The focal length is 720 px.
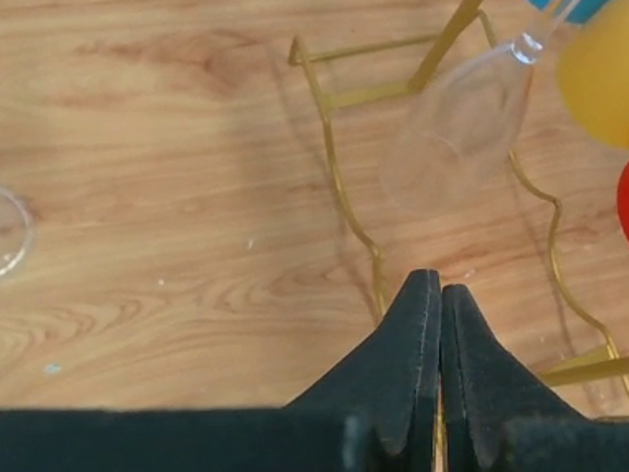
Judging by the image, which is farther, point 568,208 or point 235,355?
point 568,208

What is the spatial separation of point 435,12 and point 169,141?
24.4cm

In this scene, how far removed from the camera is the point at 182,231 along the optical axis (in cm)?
51.5

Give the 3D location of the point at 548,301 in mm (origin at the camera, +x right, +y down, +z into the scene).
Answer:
(184, 52, 542)

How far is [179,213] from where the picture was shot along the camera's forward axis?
0.52 metres

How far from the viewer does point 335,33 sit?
1.872ft

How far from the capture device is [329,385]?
0.09 meters

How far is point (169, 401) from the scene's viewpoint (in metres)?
0.49

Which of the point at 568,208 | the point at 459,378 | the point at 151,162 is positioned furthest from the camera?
the point at 568,208

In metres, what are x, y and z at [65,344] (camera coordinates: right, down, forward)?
(-0.154, 0.068, 0.487)

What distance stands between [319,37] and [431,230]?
0.18 metres

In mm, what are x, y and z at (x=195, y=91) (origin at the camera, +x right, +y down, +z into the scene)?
(-85, -106, 541)

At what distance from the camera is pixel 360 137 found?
0.55 meters

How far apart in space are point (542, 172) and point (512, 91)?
0.28 meters

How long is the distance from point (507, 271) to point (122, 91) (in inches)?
12.33

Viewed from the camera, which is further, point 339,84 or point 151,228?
point 339,84

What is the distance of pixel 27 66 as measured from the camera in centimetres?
52.8

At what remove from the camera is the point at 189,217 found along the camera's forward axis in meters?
0.52

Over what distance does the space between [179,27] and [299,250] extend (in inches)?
7.54

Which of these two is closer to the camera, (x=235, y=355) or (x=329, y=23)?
(x=235, y=355)

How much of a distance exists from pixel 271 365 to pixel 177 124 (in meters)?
0.18

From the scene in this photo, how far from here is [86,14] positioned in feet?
1.78

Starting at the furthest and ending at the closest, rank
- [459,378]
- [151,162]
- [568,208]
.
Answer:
1. [568,208]
2. [151,162]
3. [459,378]
